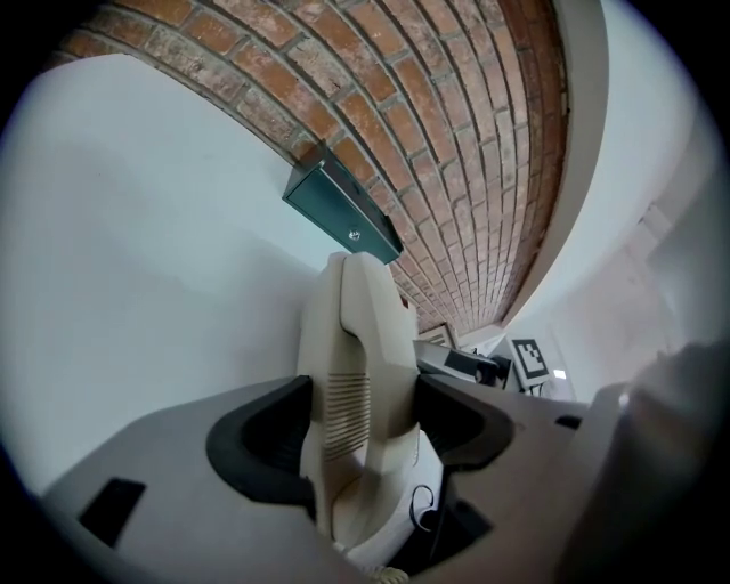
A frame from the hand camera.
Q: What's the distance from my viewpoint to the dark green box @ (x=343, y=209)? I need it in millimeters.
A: 242 millimeters
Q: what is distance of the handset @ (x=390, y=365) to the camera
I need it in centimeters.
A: 7.4 centimeters
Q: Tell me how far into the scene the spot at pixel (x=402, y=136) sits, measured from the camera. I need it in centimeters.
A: 26.7 centimeters
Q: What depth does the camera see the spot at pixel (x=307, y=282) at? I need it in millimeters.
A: 205 millimeters
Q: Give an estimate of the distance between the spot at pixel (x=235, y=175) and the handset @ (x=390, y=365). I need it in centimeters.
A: 26.1 centimeters
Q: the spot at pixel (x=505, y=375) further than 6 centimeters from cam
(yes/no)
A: yes
